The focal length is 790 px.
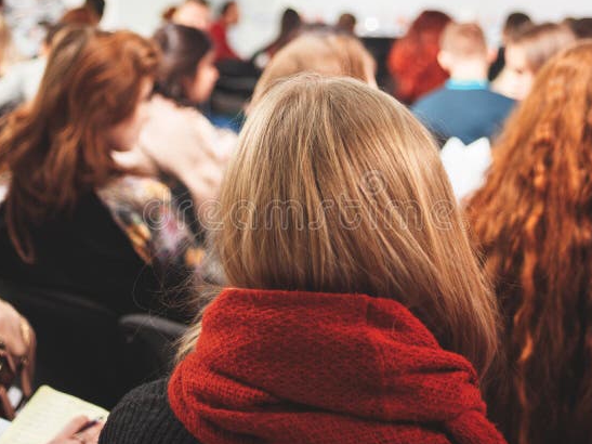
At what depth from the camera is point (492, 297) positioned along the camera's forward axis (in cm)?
131

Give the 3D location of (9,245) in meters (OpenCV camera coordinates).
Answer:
(-0.82, 0.07, 2.28)

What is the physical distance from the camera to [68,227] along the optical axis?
2284 millimetres

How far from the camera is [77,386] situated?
2.17 meters

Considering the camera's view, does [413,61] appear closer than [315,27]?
No

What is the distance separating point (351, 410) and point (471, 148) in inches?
79.5

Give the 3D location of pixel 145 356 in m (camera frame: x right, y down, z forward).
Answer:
(-0.37, 0.33, 1.94)

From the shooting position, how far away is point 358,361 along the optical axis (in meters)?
0.84

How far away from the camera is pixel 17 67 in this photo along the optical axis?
4.82m

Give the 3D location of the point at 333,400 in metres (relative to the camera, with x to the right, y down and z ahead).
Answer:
(0.04, 0.19, 0.83)

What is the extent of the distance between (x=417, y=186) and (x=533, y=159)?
865mm

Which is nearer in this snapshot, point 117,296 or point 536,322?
point 536,322

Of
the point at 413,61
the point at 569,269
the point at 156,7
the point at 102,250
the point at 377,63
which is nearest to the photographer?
the point at 569,269

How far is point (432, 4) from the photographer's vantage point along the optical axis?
1005cm

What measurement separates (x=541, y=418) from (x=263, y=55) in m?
5.96

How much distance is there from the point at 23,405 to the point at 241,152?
1.04 meters

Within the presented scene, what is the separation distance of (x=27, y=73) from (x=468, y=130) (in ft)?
8.89

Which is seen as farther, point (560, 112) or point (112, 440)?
point (560, 112)

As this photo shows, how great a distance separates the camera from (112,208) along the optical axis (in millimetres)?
2280

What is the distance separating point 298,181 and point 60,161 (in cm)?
150

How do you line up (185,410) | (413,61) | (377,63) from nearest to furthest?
(185,410), (413,61), (377,63)

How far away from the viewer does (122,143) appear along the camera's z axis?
244cm

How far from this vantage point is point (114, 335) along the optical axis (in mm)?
2090
